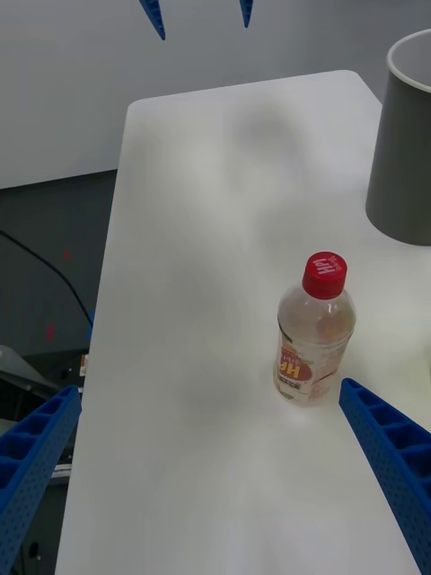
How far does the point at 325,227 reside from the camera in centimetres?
58.5

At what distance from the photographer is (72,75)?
162.4cm

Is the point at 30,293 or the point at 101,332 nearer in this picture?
the point at 101,332

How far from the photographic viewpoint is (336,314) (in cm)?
28.3

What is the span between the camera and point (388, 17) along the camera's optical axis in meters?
1.575

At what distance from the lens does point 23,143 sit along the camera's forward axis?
185.4 centimetres

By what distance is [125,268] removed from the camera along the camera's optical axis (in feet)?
1.847

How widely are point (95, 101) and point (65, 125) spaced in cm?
21.3

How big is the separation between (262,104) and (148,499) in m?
0.857

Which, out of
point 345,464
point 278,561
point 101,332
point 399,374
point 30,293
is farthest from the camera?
point 30,293

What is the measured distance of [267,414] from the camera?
0.410 meters

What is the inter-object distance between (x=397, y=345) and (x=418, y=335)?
0.033m

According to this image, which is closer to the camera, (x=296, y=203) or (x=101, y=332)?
(x=101, y=332)

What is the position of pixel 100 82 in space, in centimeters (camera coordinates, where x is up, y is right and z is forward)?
(98.7, -53.0, 165.8)

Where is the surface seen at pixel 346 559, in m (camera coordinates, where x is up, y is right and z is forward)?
(-0.248, 0.124, 0.322)

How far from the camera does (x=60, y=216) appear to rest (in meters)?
1.968

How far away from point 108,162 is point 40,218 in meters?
0.496
